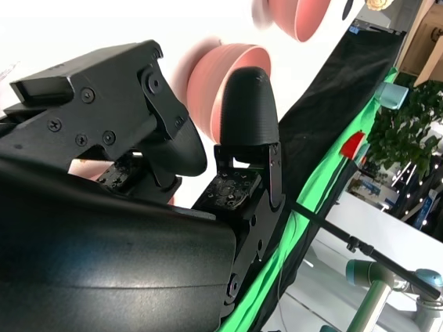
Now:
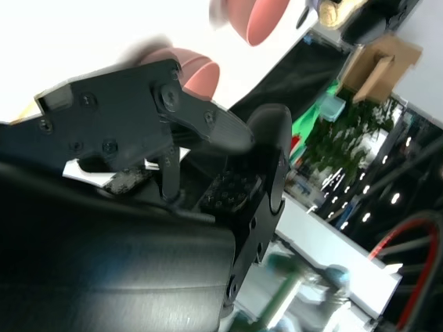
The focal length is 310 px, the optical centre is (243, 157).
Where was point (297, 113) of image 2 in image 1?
[355, 109]
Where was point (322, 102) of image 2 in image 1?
[381, 94]
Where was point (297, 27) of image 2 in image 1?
[343, 18]
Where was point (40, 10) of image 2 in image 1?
[95, 38]
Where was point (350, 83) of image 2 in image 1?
[408, 69]
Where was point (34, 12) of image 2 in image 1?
[90, 41]
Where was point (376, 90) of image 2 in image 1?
[439, 72]
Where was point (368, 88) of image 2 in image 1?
[429, 71]
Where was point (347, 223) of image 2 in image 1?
[426, 222]
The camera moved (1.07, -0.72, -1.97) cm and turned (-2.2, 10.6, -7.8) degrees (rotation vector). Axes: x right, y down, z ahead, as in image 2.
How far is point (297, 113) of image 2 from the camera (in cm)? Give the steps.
Match in image 1: (355, 109)
Lens distortion: small
Without the rotation = (355, 109) rotated by (2.2, -10.6, 7.8) degrees = (300, 111)
Disparity in x = 300 − 297 = 3 px, too small to triangulate
Estimated depth ≈ 100.2 cm
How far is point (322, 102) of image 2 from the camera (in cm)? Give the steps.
Match in image 1: (381, 94)
Lens distortion: small
Without the rotation = (381, 94) rotated by (2.2, -10.6, 7.8) degrees = (325, 100)
Disparity in x = 325 − 322 = 3 px, too small to triangulate
Estimated depth ≈ 106.5 cm
